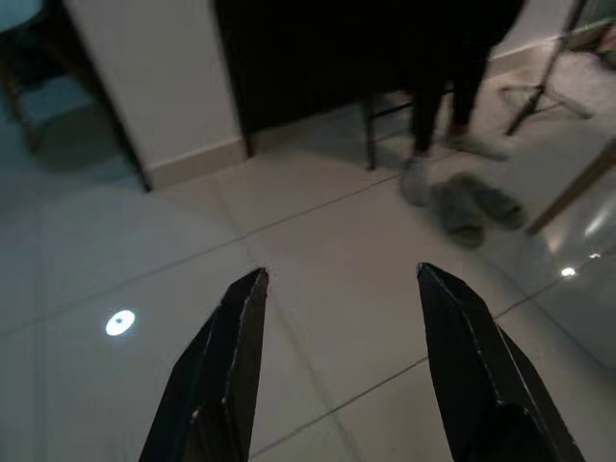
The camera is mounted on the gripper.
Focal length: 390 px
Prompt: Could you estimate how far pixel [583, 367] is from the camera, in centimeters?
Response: 83.9 centimeters.

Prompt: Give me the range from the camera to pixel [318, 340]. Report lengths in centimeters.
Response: I'd say 90.8 centimeters.

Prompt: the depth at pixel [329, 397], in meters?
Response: It's about 0.831 meters away.

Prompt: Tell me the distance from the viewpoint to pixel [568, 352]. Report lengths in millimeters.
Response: 859 millimeters or so.

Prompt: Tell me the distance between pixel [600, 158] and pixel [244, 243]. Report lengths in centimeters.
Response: Just about 88.2 centimeters.

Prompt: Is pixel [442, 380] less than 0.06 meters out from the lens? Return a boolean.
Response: false

